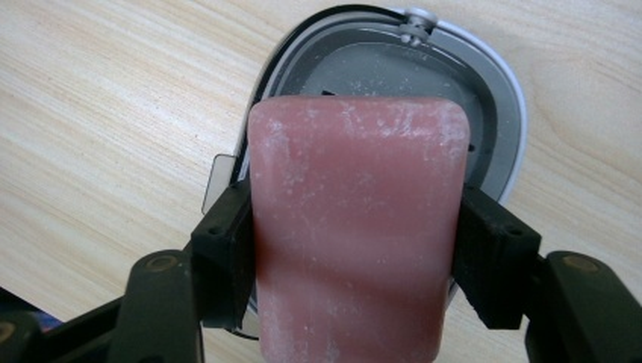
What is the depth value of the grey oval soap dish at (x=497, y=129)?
110 mm.
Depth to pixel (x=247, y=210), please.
83 mm.
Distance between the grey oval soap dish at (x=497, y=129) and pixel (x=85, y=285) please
250 mm.
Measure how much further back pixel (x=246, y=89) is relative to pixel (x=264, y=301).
74 mm.
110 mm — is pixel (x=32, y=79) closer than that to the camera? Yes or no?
No.
